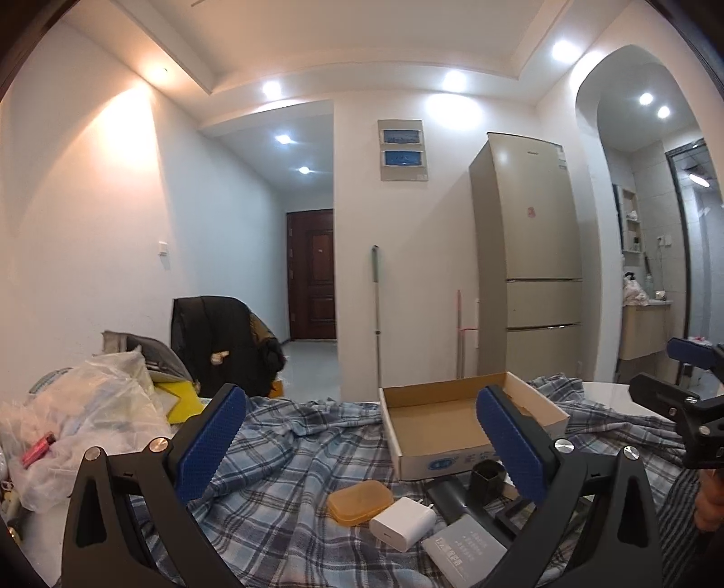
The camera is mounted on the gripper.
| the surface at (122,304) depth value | 124 cm |
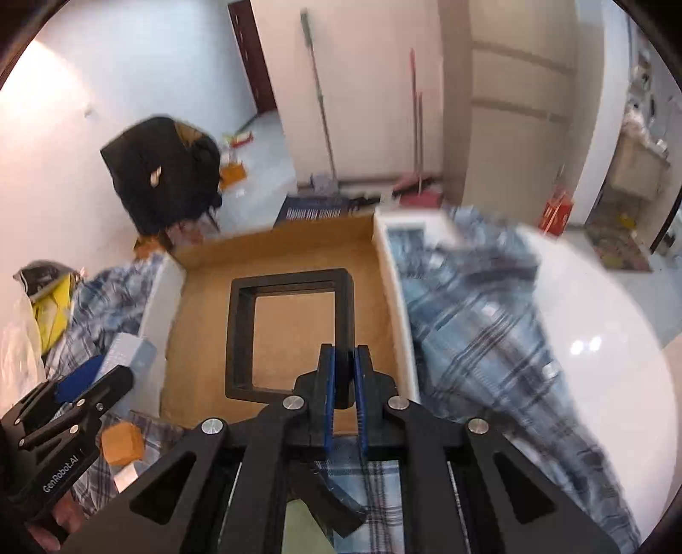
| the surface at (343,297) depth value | 12 cm |
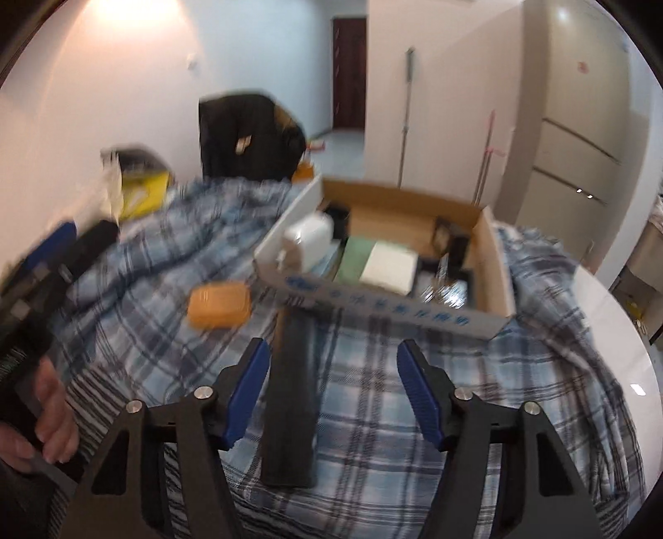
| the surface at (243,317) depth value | 22 cm |
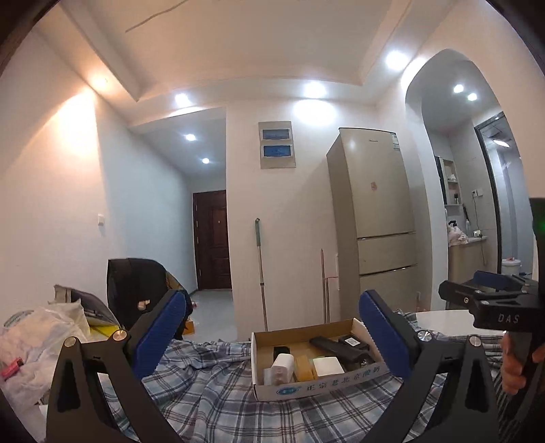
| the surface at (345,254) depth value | 160 cm |
